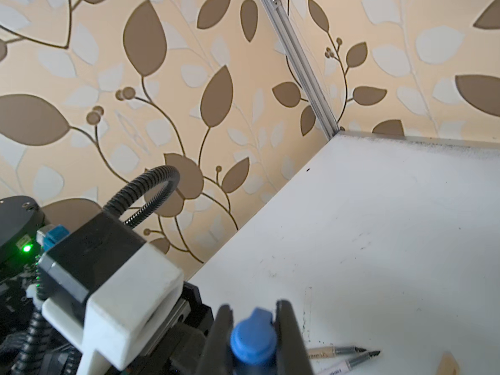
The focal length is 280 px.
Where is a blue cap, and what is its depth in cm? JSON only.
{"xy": [254, 339], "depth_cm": 7.4}
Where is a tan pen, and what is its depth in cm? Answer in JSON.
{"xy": [327, 351], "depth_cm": 38.3}
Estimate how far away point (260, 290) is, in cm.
54.1
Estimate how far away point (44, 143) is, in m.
0.592
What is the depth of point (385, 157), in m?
0.640
